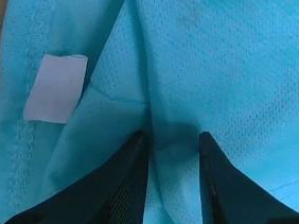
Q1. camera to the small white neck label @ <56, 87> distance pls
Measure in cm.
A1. The camera is 12.6 cm from the small white neck label @ <56, 87>.

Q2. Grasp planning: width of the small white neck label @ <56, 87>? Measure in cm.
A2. That'd be about 1.4 cm.

